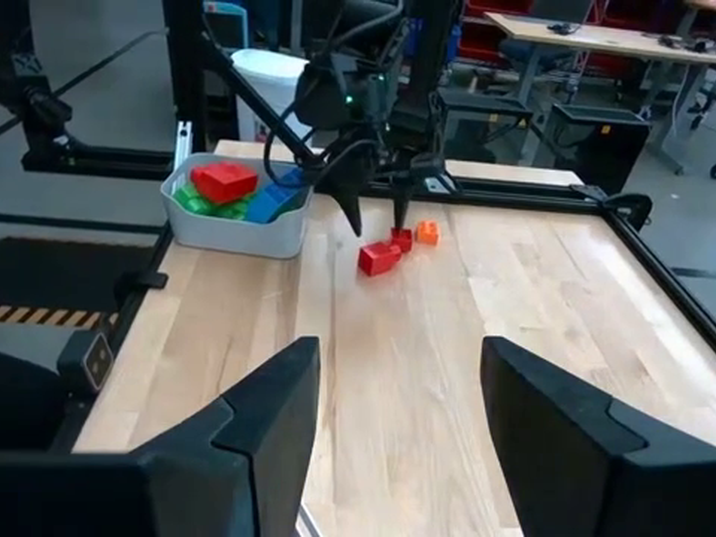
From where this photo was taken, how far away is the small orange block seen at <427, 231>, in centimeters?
Around 73.4 cm
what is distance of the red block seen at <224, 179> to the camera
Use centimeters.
Around 65.5 cm
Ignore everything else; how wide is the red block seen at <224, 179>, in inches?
Around 3.4 in
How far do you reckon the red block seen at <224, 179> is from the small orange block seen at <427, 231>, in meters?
Around 0.304 m
